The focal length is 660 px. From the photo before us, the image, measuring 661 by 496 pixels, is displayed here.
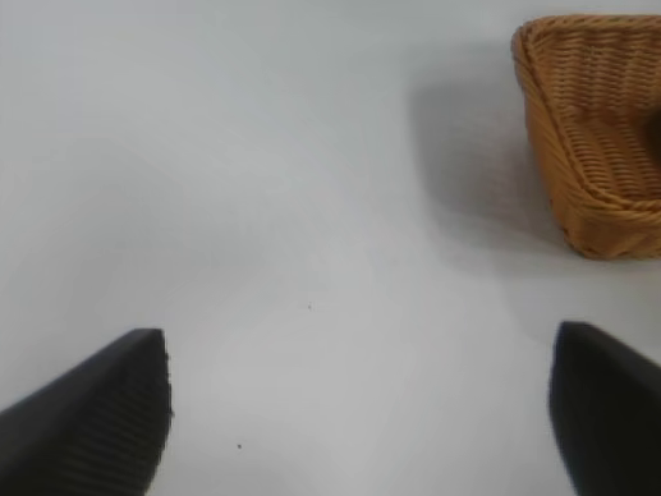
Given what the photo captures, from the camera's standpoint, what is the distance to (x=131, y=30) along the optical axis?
617 mm

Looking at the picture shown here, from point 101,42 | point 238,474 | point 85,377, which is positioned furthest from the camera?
point 101,42

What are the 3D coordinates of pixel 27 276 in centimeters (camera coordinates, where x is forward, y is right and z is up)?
(43.6, -19.3, -1.8)

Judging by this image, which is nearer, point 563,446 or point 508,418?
point 563,446

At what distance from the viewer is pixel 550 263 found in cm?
44.4

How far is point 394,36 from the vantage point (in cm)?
61.7

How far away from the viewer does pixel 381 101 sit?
0.555 metres

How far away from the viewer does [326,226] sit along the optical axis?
46.5cm

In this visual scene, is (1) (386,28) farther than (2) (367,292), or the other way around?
(1) (386,28)

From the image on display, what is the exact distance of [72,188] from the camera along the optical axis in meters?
0.488

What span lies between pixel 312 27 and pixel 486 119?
0.197m

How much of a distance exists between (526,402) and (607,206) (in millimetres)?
122

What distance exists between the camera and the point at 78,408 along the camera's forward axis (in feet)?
0.302

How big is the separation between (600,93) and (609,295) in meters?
0.186

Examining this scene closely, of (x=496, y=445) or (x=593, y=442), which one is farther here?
(x=496, y=445)

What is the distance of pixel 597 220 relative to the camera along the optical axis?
15.21 inches

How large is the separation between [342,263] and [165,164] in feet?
0.533

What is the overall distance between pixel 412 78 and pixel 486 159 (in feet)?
0.373

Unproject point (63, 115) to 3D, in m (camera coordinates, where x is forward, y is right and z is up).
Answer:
(0.539, -0.212, 0.105)

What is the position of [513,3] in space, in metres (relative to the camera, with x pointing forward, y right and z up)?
(0.657, 0.185, 0.248)

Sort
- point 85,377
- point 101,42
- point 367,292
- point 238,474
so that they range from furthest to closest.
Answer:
point 101,42 > point 367,292 > point 238,474 > point 85,377

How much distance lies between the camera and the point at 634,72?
1.668ft

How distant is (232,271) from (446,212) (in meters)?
0.158
